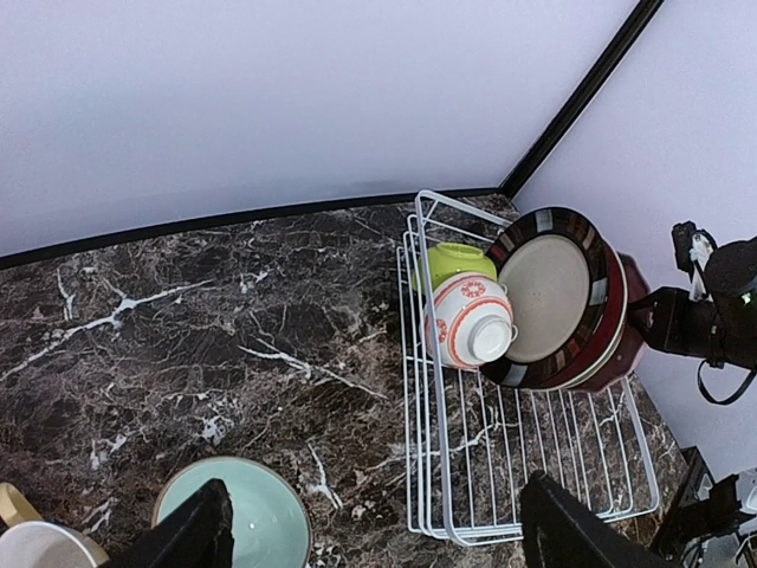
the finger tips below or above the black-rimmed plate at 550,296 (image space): below
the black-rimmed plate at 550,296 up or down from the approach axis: down
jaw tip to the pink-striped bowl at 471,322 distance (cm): 33
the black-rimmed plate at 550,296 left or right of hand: right
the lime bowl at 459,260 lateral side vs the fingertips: right
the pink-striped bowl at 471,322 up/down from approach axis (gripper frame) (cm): 11 down
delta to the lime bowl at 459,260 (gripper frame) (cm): 10 right / 7 down / 36 forward
